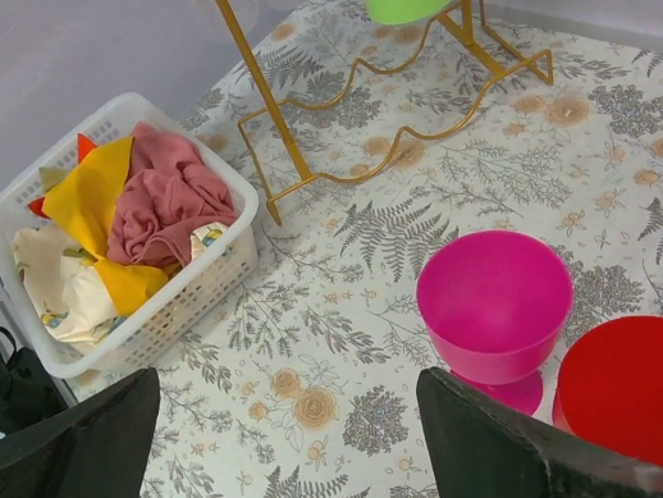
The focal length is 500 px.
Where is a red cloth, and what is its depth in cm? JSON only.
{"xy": [174, 195], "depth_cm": 51.5}
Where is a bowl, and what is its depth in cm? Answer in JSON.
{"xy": [495, 291], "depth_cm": 34.9}
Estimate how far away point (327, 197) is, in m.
0.592
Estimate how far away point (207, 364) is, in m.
0.538
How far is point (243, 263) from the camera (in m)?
0.539
